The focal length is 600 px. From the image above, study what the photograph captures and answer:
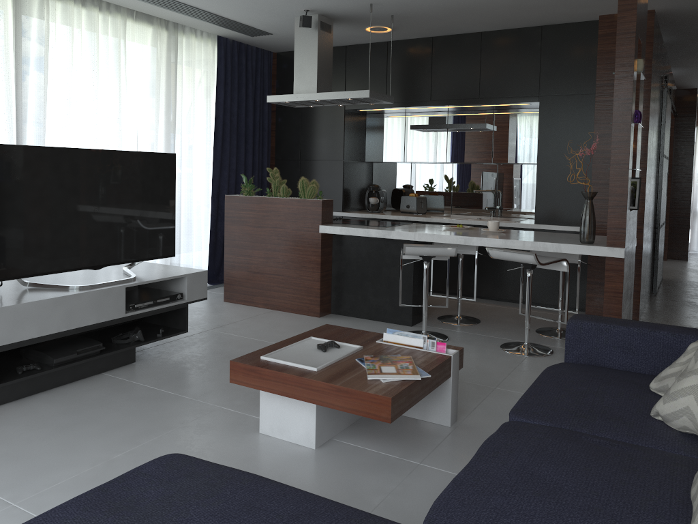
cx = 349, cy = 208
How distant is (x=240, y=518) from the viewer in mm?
1489

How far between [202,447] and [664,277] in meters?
6.61

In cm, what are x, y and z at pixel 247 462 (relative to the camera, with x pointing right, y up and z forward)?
(-41, -103, 244)

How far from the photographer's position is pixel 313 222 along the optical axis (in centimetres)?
492

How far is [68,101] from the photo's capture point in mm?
4776

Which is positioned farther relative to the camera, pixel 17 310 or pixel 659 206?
pixel 659 206

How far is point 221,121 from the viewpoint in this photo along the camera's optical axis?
6.23m

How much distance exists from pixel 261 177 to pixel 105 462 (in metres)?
4.65

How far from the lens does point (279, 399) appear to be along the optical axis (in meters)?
2.66

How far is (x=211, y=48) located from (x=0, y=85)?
223cm

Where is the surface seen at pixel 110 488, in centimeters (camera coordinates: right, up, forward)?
(-66, -78, 168)

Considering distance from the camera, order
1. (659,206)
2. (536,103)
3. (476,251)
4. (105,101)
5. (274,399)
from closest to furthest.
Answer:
(274,399) < (476,251) < (105,101) < (536,103) < (659,206)

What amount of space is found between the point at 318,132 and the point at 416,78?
4.19 feet

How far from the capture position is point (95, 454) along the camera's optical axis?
2.48 m

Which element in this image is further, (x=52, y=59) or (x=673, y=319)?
(x=673, y=319)

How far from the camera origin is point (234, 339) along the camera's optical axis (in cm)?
423

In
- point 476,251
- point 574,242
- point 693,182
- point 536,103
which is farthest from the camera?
point 693,182

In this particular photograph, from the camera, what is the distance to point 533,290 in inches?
218

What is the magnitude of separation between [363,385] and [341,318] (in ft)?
8.26

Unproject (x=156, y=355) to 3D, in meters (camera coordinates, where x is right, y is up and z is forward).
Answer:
(-1.22, -0.94, 3.82)

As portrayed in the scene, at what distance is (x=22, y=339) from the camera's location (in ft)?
9.79

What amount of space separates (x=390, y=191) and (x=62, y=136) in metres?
3.55
